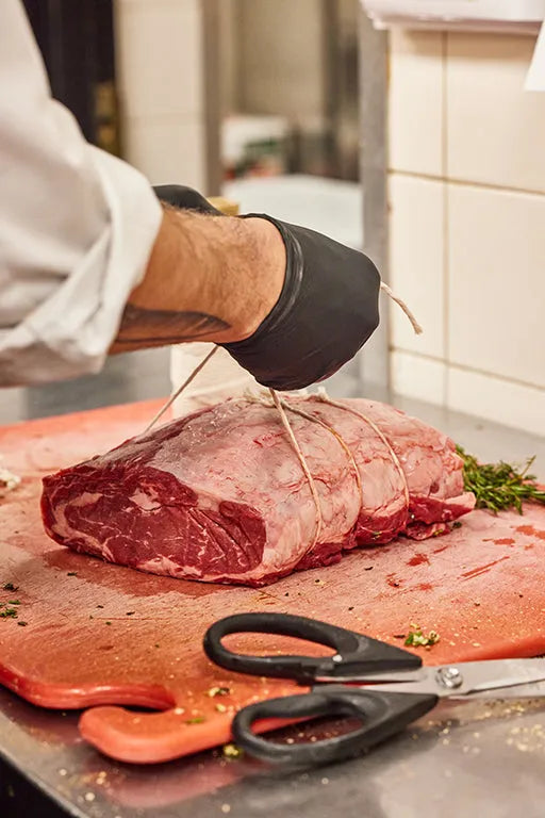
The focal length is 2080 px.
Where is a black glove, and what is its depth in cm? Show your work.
Pixel: (309, 308)
Opposite edges: (302, 227), (313, 382)
Size in the image = sqrt((313 - 302)**2 + (382 - 227)**2) = 155 px
Physical size ~ 9.6 cm
Depth = focal length * physical size / size in the image = 2080 * 9.6 / 155 = 128.8 cm
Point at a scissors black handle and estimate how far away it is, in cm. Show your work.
Pixel: (306, 667)
Opposite edges: (205, 639), (420, 660)
Size in the image = sqrt((420 - 205)**2 + (660 - 639)**2) = 216 px
Physical size ~ 12.2 cm
Depth = focal length * physical size / size in the image = 2080 * 12.2 / 216 = 117.5 cm
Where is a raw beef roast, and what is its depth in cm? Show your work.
Pixel: (259, 490)
Opposite edges: (45, 516), (460, 468)
Size in the image = sqrt((460 - 45)**2 + (516 - 468)**2) = 418 px
Physical size ~ 27.6 cm
Depth = focal length * physical size / size in the image = 2080 * 27.6 / 418 = 137.3 cm
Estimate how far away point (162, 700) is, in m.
1.19
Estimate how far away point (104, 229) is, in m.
1.12
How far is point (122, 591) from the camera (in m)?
1.33
